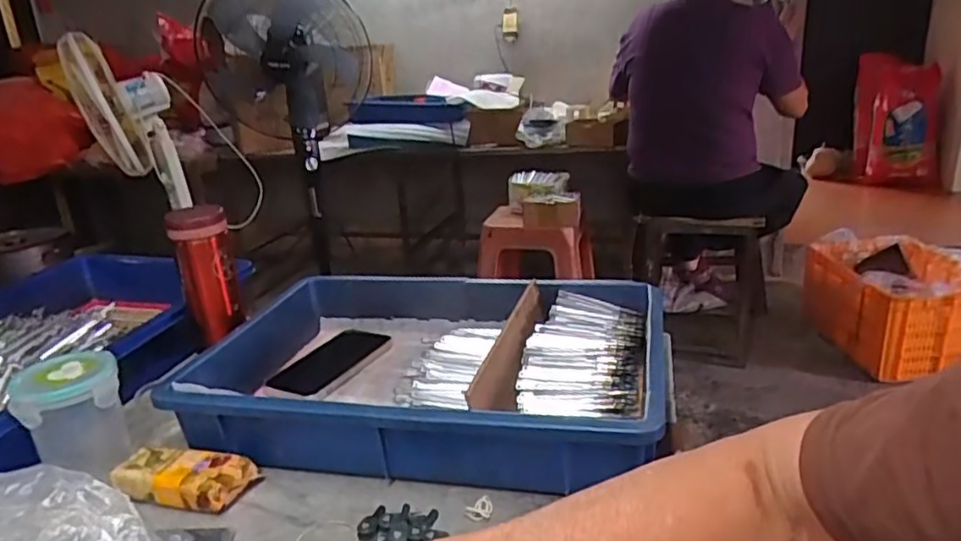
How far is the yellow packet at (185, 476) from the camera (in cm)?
53.8
